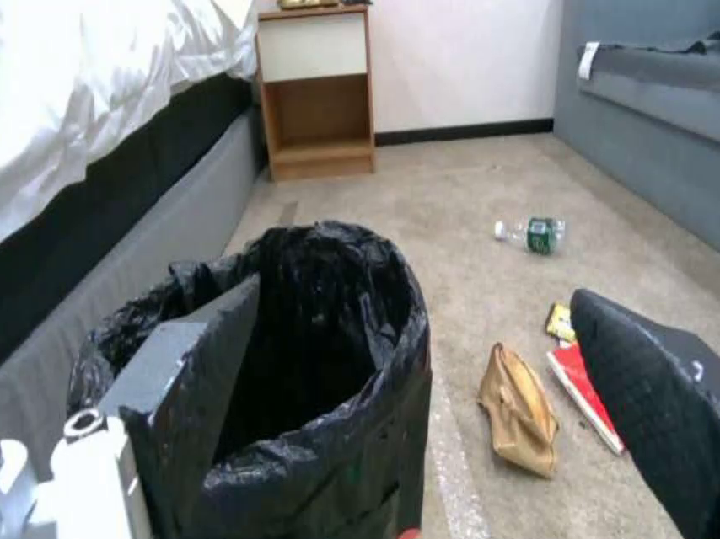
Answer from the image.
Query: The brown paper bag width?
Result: Something like 0.084 m.
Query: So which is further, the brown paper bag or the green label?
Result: That would be the green label.
